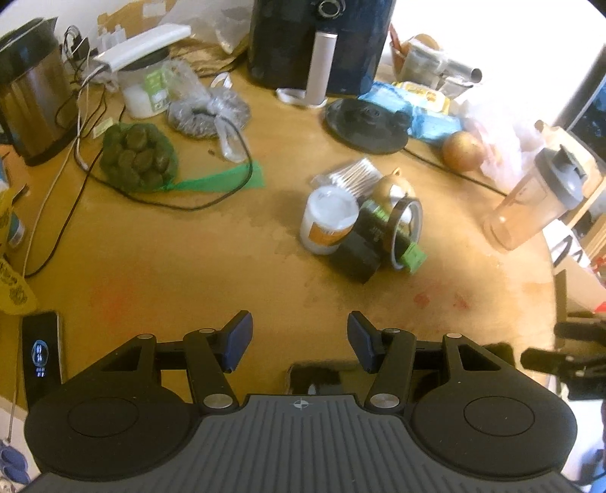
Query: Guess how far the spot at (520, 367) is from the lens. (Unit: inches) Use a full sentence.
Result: Along the camera's viewing axis, the spot at (520, 367) is 11 inches out.
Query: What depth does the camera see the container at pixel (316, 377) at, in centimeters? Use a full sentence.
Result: From where the picture was taken, the container at pixel (316, 377) is about 19 centimeters away.
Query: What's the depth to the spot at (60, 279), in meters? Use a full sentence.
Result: The spot at (60, 279) is at a depth of 0.26 meters.
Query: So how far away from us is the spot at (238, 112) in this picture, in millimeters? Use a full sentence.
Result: The distance between the lens and the spot at (238, 112) is 394 millimeters.
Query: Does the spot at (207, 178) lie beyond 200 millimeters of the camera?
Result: Yep.
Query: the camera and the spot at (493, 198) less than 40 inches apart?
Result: Yep.
